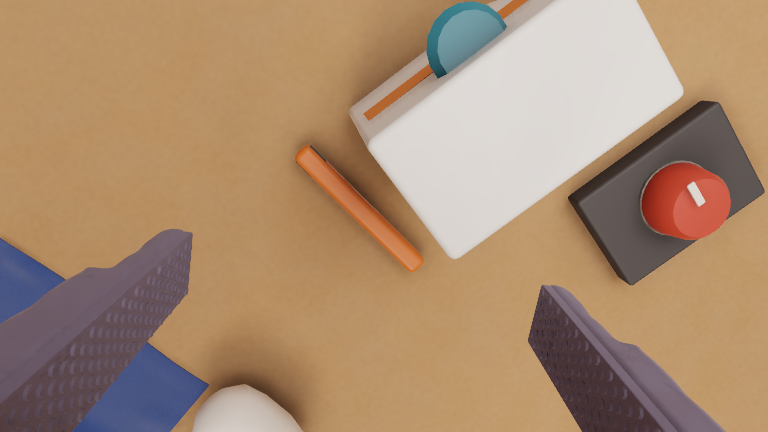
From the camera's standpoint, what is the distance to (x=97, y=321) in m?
0.129

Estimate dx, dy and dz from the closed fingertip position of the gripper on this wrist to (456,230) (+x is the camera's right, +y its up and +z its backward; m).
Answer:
(0.040, 0.020, -0.046)

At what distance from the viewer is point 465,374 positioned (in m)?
0.481

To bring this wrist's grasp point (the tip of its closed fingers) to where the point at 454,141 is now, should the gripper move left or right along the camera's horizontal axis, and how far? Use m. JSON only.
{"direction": "right", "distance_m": 0.037}

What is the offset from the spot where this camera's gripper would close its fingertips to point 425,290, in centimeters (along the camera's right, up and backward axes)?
(4.1, -3.4, -24.9)

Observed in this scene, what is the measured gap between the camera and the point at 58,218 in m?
0.408

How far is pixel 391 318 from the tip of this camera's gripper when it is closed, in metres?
0.260

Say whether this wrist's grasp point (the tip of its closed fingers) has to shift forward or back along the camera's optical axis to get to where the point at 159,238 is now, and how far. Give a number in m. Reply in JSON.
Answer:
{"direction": "back", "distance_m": 0.022}

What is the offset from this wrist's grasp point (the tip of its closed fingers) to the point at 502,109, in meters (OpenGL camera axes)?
(0.058, 0.073, -0.034)

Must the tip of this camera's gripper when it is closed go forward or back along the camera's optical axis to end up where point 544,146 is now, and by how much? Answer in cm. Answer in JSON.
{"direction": "forward", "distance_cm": 4.0}

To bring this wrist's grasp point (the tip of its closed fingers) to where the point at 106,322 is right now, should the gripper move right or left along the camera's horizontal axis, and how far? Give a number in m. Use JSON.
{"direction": "left", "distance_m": 0.061}

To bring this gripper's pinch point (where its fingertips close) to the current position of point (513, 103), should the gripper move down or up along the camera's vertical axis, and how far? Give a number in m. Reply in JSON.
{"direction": "up", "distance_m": 0.076}

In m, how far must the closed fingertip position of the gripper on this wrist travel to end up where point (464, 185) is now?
0.072

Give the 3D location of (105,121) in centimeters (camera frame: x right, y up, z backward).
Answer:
(-19.8, 6.7, -39.4)

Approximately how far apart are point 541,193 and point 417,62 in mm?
158

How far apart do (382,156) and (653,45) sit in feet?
0.416

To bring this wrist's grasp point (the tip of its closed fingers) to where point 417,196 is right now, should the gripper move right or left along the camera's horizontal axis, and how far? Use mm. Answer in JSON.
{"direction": "right", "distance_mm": 22}

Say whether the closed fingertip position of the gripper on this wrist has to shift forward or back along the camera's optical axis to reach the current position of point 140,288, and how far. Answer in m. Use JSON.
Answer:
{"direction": "back", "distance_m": 0.054}

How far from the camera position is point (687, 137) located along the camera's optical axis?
16.58 inches

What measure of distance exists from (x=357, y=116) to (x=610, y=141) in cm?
14.9
